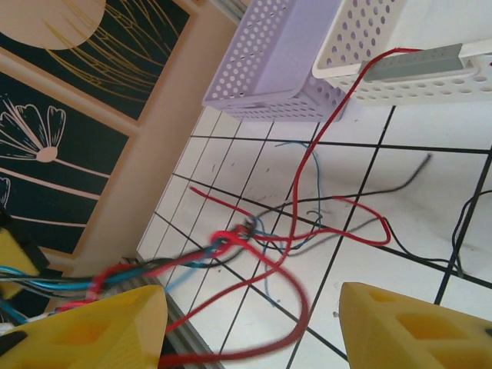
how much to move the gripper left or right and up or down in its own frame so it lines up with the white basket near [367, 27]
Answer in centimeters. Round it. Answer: The alignment correction needed for the white basket near [367, 27] in the gripper's frame is 14 centimeters to the right and 8 centimeters up.
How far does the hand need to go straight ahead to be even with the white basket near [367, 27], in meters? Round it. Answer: Ignoring sideways offset, the white basket near [367, 27] is ahead of the fingertips along the gripper's pointing direction by 0.32 meters.
